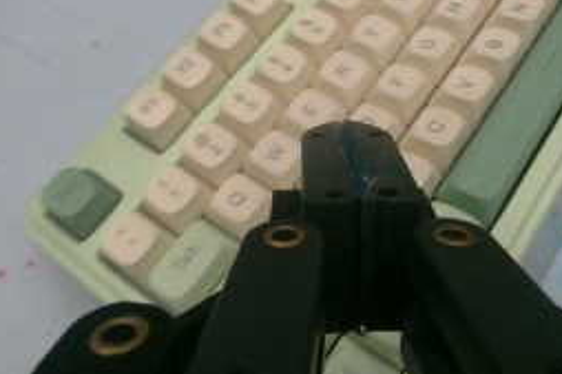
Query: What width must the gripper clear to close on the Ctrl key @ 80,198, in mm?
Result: Approximately 19 millimeters.
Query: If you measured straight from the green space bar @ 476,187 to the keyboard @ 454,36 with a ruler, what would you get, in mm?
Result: 58 millimeters or so.
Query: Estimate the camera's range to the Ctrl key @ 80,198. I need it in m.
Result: Estimated at 0.148 meters.
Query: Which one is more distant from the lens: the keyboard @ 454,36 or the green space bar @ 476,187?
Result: the keyboard
